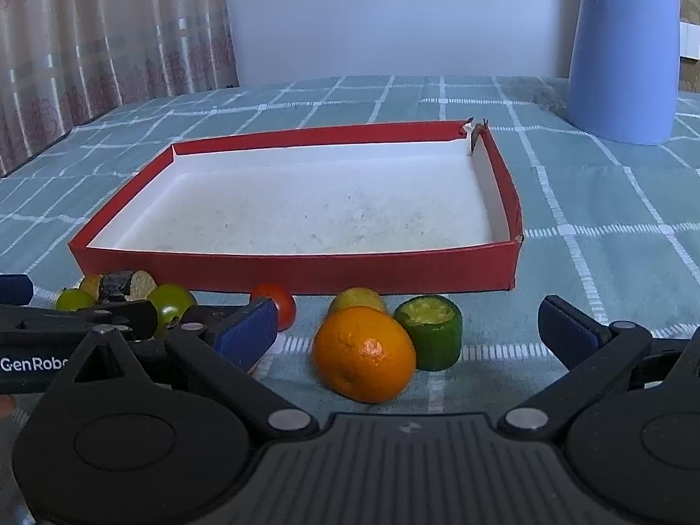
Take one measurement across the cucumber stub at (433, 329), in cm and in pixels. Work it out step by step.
True size ~ 3.7 cm
Edge pixels: (418, 296), (450, 366)
Size in pixels = sqrt((450 - 418)**2 + (366 - 296)**2) = 77 px
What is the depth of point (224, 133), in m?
0.484
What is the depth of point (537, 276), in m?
0.235
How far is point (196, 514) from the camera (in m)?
0.033
